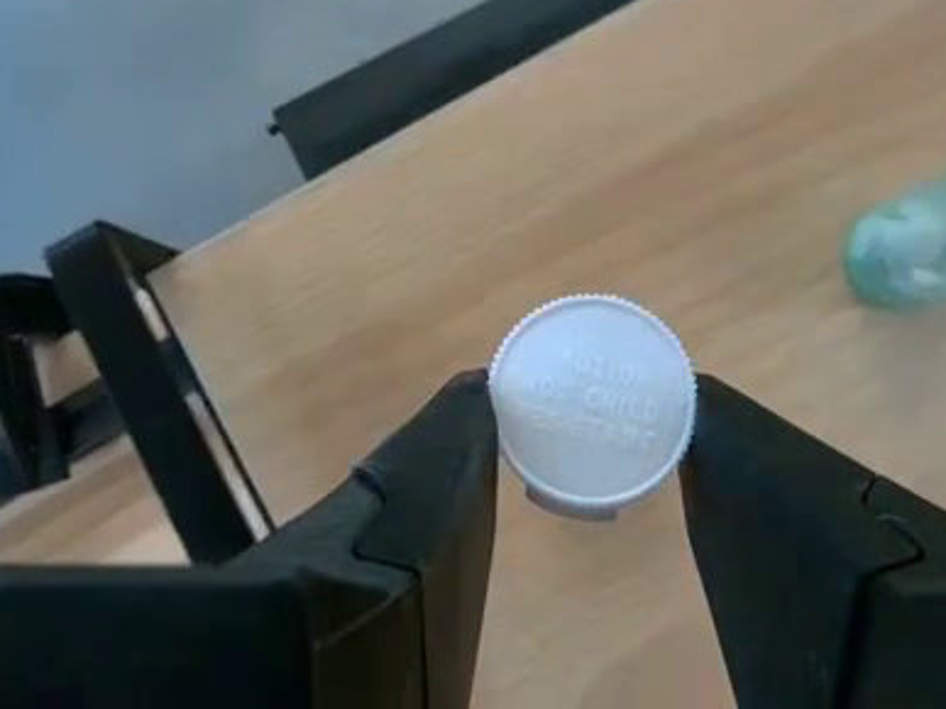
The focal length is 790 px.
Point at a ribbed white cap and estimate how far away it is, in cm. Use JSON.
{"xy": [548, 473], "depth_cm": 9.8}
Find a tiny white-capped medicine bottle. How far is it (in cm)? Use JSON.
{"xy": [587, 402], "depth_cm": 9.9}
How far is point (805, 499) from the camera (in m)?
0.070
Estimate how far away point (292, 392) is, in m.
0.165
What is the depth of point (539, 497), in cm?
10.0
